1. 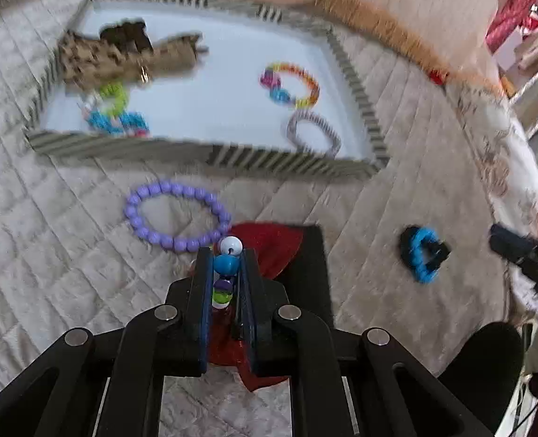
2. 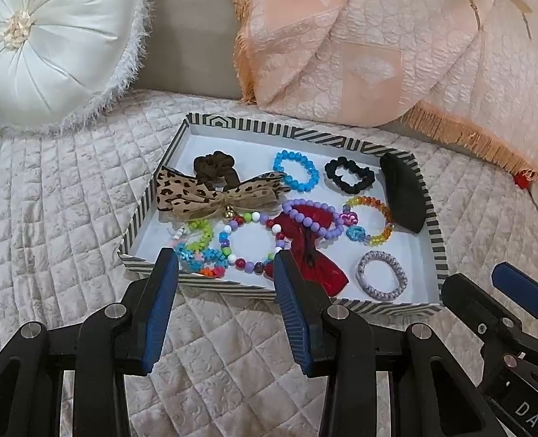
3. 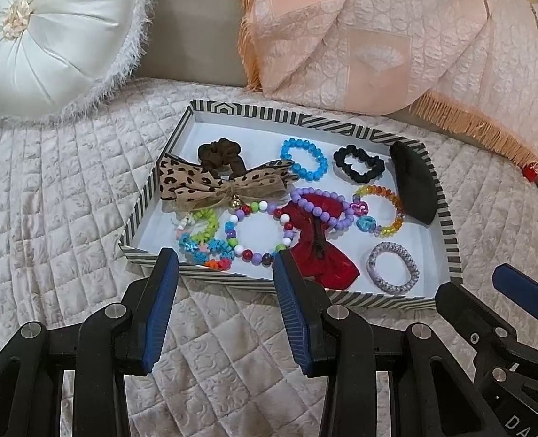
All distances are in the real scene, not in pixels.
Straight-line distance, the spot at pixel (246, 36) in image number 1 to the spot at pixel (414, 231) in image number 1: 30.7 centimeters.
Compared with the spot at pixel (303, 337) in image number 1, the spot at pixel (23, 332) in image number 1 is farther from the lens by 5.9 centimeters.
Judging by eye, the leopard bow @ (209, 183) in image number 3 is 28.4 centimeters from the camera.
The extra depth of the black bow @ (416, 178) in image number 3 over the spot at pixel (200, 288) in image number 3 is 6.8 centimeters.
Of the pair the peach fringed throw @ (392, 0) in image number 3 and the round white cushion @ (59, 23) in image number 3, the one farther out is the peach fringed throw.
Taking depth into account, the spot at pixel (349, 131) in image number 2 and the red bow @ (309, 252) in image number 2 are 26.6 centimeters apart.
